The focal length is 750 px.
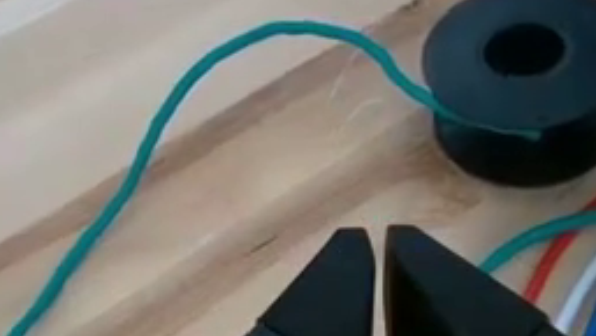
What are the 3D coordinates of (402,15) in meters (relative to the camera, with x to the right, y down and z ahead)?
(0.044, -0.064, 0.312)

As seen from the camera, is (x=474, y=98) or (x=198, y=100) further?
(x=198, y=100)

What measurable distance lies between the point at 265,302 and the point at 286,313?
17.8 centimetres

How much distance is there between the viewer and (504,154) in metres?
0.26

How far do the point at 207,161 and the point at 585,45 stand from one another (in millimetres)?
138

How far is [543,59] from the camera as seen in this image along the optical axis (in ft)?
0.84

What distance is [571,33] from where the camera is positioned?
24.7 centimetres

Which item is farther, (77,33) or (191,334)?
(77,33)

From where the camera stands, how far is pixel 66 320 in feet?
0.82

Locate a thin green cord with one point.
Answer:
(144, 154)

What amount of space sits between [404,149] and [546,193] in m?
0.05

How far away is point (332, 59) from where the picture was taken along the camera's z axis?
0.989ft

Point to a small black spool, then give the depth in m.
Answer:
[529,79], 0.243 m

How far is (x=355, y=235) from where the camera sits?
102mm

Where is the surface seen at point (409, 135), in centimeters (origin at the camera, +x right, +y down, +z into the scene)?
(4.2, -1.2, 28.3)

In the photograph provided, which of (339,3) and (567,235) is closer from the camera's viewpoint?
(567,235)

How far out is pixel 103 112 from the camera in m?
0.29

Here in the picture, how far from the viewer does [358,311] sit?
78 mm

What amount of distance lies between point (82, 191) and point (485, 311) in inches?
8.68
